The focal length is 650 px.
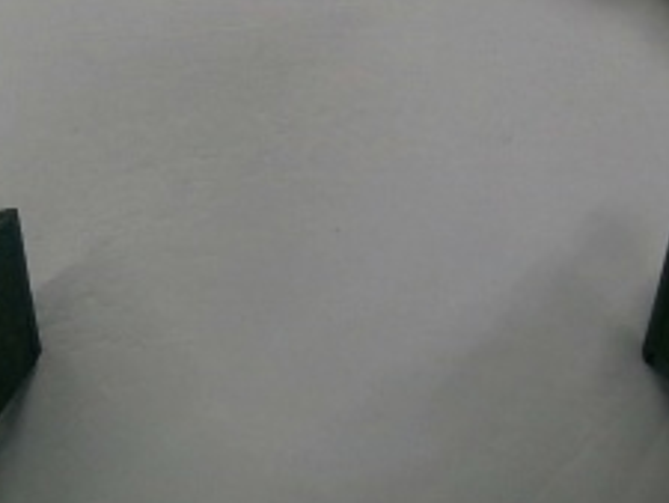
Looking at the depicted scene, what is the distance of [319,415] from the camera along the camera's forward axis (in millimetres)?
95

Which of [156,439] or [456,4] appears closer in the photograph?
[156,439]

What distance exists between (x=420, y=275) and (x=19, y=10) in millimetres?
91

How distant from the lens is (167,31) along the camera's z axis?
0.122m

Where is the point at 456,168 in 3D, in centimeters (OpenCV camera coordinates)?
(2.1, -1.5, 11.4)

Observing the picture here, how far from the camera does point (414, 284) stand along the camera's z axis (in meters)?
0.104

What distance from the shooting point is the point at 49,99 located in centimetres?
11.3

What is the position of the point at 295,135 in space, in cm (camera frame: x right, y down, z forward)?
(-0.7, -2.0, 11.4)

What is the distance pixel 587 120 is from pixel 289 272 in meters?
0.062

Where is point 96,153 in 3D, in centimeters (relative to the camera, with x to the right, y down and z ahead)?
(-4.1, -1.7, 11.0)

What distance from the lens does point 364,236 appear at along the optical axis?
0.352ft

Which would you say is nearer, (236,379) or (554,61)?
(236,379)

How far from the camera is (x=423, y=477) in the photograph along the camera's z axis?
0.092 metres

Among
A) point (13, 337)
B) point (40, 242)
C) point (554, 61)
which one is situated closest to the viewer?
point (13, 337)

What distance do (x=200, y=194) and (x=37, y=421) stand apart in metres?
0.043

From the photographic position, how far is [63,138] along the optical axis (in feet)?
0.362

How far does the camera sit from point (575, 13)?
0.430 ft

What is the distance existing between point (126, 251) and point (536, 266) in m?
0.067

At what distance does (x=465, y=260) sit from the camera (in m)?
0.107

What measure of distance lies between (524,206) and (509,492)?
4.7 centimetres

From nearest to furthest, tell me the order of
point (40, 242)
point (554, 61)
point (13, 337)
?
point (13, 337) < point (40, 242) < point (554, 61)

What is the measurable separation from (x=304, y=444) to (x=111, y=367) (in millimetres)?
31

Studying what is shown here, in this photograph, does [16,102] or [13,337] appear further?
[16,102]
